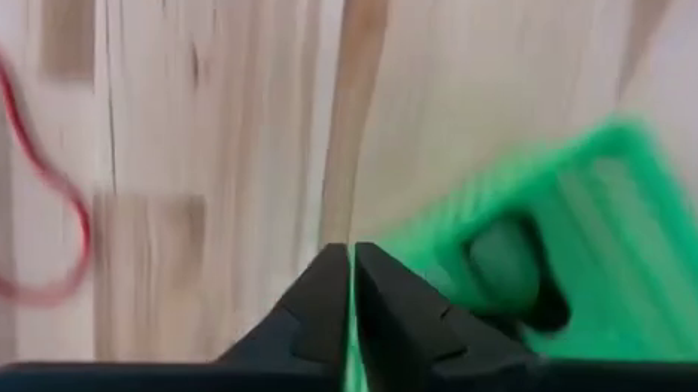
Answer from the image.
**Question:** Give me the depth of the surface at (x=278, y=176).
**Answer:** Approximately 18.4 cm.

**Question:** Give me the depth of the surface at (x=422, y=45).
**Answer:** Approximately 17.5 cm.

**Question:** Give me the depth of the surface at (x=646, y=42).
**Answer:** Approximately 18.1 cm.

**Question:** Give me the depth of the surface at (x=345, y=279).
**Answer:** Approximately 8.5 cm.

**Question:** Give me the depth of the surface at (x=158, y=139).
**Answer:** Approximately 17.6 cm.

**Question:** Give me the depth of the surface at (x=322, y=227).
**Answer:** Approximately 19.0 cm.

